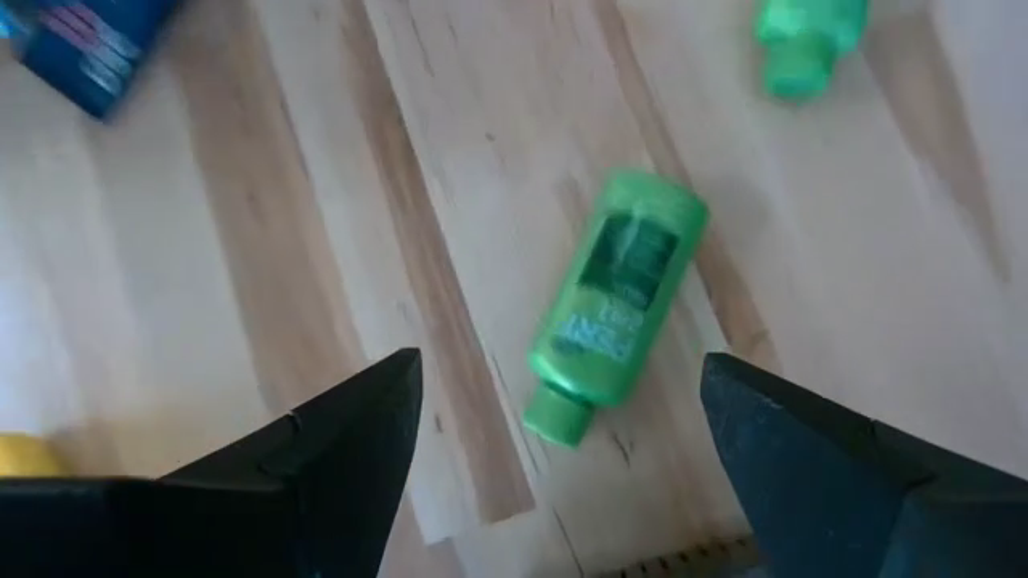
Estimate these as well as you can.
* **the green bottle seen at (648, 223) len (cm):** 9.8
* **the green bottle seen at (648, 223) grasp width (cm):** 3.6
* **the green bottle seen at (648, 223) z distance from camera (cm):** 17.9
